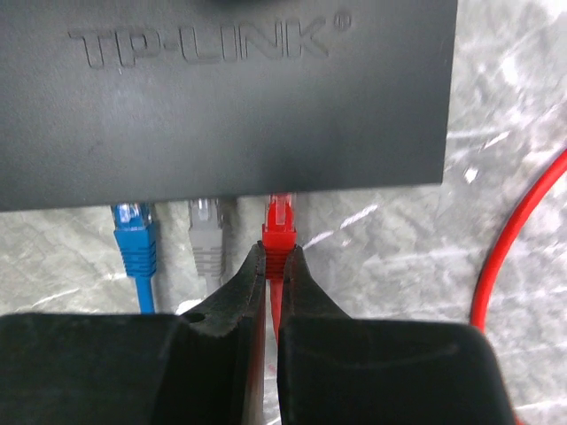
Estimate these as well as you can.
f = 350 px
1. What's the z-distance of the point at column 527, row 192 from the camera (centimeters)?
Looks like 15.4cm.
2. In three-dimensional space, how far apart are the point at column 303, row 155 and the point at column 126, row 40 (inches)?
About 2.5in, straight-line.
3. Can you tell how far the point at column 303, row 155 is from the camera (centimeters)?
The depth is 11.8cm.
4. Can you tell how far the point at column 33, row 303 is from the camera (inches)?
It's roughly 6.2in from the lens.
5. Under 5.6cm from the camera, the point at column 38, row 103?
no
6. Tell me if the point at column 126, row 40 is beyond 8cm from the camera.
yes
